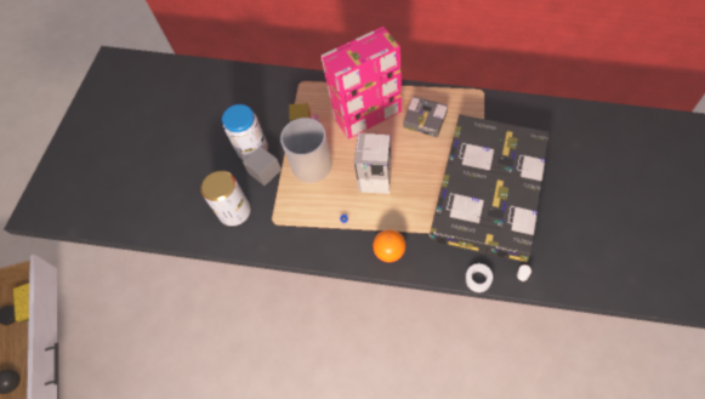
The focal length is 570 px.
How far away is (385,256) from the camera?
1.116 metres

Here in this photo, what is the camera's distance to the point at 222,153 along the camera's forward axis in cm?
130.7

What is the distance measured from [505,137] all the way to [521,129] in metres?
0.042

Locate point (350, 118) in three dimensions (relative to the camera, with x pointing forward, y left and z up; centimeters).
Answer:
(122.7, 0.5, 17.3)

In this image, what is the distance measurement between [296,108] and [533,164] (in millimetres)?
531

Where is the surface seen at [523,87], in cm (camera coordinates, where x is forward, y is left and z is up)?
(165.4, -50.8, 33.1)

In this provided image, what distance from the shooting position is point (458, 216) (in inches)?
44.33

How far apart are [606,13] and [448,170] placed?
23.80 inches

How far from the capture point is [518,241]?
3.575ft

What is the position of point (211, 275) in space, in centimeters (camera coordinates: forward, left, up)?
(218.6, 50.9, -27.7)

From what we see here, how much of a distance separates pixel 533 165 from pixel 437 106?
0.849 feet

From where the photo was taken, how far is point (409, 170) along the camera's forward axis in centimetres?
124.2

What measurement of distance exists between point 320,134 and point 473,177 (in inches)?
13.06

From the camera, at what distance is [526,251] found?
1080 millimetres

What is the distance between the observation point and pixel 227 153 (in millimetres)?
1306

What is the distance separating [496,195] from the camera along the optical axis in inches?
44.79

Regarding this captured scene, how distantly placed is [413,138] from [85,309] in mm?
1496

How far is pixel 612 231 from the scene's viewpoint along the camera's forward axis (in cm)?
113.5
